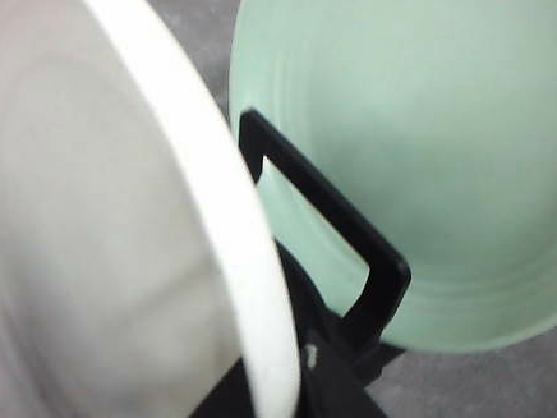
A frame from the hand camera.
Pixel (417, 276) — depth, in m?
0.256
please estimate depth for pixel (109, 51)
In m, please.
0.130
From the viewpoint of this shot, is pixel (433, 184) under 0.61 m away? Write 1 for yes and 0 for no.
1
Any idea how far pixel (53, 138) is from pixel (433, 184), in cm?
16.0
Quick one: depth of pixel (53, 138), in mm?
162
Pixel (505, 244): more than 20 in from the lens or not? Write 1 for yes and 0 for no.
0
